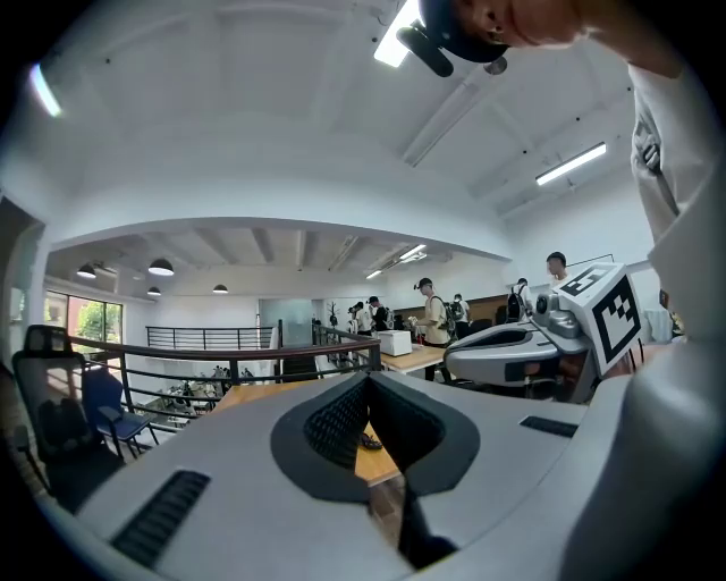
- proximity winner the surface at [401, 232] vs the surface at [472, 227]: surface at [401, 232]
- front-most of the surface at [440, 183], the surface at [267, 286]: surface at [440, 183]
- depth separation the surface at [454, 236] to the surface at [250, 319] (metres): 3.4
